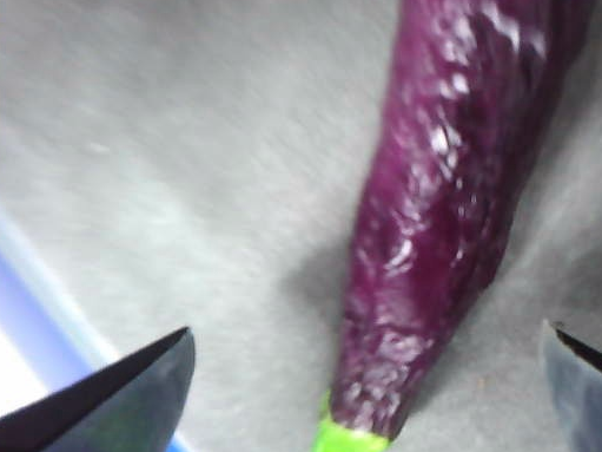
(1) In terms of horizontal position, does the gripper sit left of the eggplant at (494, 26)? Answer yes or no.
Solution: Yes.
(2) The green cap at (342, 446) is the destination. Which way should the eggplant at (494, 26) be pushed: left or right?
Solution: Left.
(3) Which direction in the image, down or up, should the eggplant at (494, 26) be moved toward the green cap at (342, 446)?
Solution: Down.
